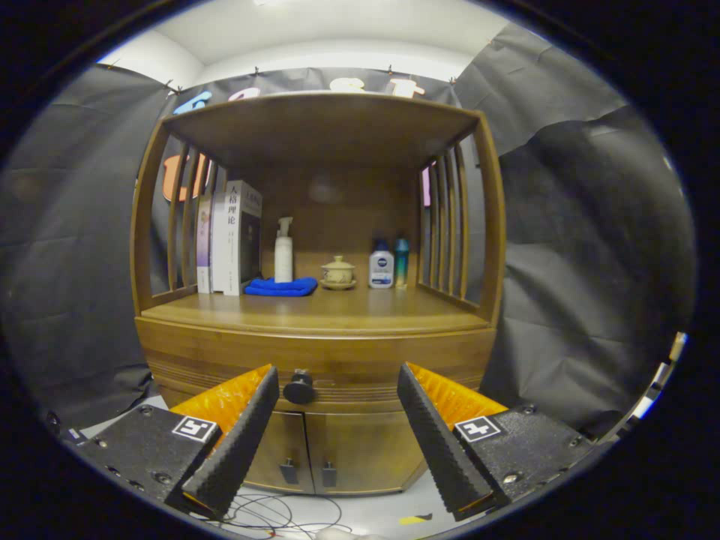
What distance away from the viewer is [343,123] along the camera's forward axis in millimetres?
355

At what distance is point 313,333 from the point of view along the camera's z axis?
279 millimetres

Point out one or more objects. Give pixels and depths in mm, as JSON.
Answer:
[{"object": "lidded cup", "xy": [337, 271], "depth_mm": 545}, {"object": "wooden cabinet", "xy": [317, 352], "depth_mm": 271}, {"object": "countertop stand books", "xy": [229, 238], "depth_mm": 428}, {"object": "round dark knob", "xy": [299, 388], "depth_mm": 233}, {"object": "blue cloth", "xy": [280, 286], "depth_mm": 469}, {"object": "white pump bottle", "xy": [283, 253], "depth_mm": 561}]

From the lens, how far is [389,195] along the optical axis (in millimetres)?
612

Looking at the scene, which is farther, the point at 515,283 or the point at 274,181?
the point at 515,283

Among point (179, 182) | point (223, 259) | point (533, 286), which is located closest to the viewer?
point (179, 182)

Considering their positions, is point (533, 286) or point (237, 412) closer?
point (237, 412)

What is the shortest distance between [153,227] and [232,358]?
105.3cm

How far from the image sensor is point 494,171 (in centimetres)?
27.4

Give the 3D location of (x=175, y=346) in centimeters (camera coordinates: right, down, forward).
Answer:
(-25.8, 12.5, 24.8)

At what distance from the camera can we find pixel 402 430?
11.63 inches

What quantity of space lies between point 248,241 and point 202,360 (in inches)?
12.81

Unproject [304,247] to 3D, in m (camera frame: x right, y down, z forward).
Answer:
(-0.141, -0.066, 0.609)

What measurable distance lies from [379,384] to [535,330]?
2.351ft

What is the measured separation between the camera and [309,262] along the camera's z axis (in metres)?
0.614

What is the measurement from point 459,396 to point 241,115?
482mm

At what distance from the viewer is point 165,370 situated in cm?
24.7

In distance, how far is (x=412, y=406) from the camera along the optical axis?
0.111 metres
